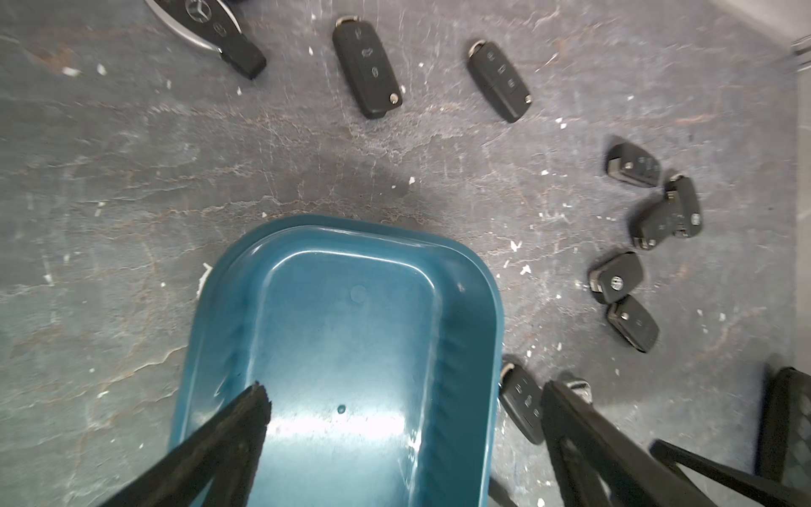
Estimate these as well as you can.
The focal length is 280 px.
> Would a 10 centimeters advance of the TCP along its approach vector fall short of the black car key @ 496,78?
yep
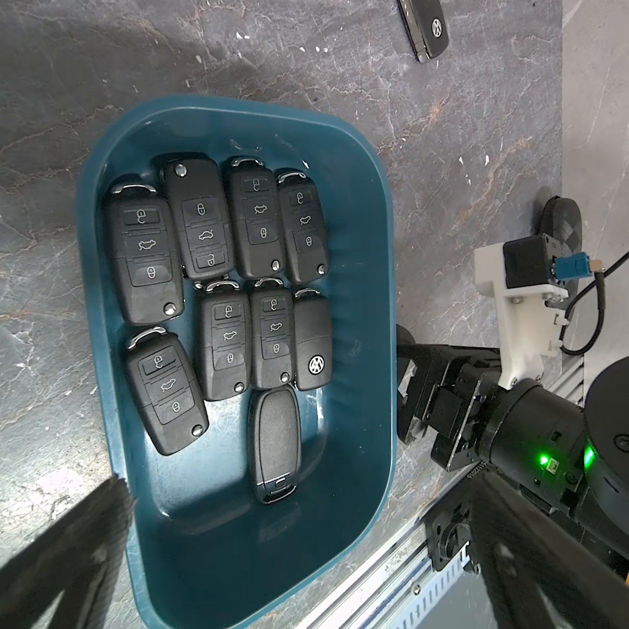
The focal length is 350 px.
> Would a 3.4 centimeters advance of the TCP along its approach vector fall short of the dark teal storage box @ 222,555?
yep
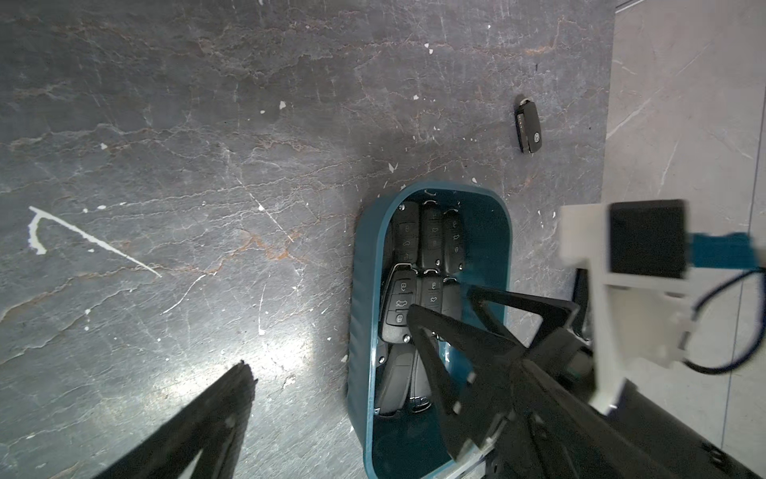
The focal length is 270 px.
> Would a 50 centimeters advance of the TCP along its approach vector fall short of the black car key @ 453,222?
nope
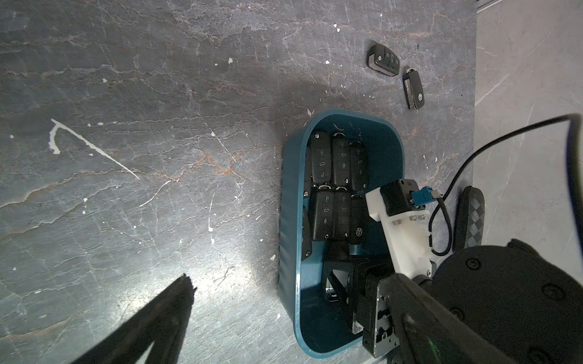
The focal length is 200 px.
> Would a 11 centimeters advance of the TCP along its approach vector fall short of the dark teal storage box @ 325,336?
nope
